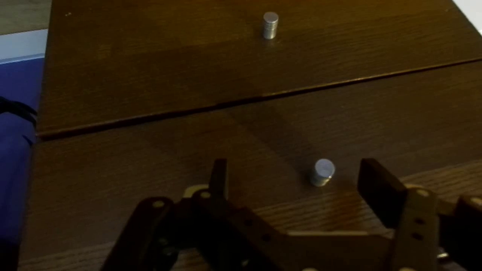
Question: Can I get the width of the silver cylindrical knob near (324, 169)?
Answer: About 1.1 centimetres across.

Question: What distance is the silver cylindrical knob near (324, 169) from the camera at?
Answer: Maybe 15.3 centimetres.

